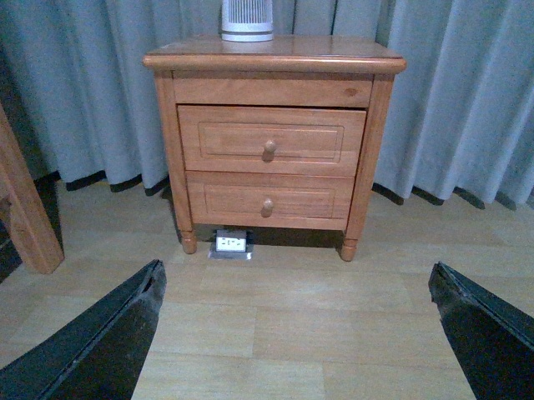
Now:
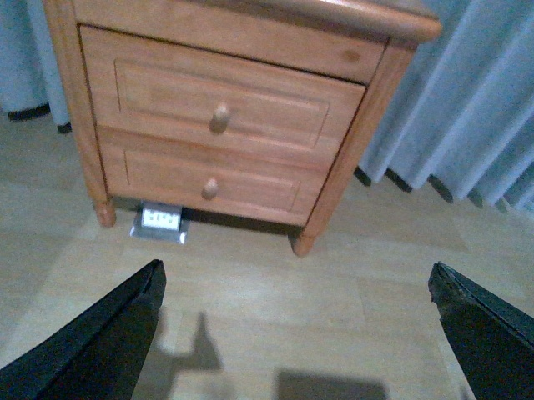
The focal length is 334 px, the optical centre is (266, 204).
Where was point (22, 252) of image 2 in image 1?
hidden
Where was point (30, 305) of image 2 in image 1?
hidden
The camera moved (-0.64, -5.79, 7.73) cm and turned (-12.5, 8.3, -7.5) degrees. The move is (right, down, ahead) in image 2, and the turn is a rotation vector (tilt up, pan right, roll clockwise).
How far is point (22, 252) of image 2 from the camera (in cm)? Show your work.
In image 1: hidden, so can't triangulate
Depth by eye ≈ 61.0 cm
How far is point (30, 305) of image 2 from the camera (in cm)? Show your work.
In image 1: hidden, so can't triangulate
Depth by eye ≈ 54.8 cm
